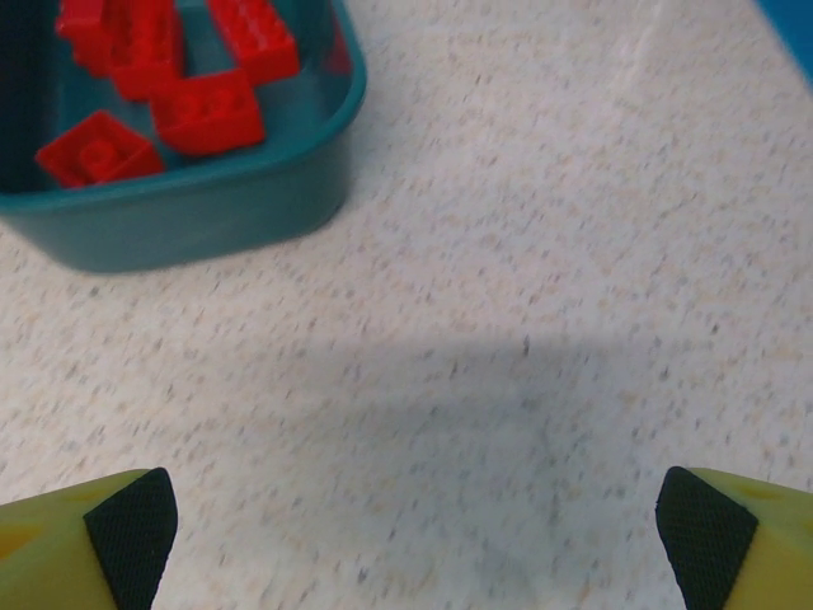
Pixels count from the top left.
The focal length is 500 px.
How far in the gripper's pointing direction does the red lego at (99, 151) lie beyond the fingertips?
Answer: 14cm
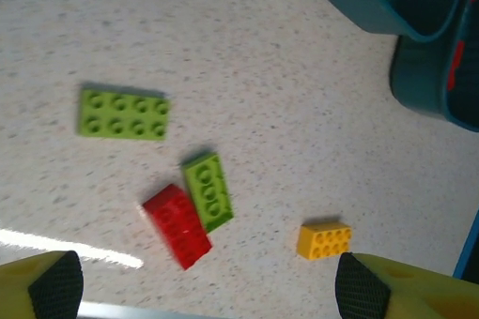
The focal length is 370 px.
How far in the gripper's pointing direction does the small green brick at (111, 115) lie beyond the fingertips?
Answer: 16cm
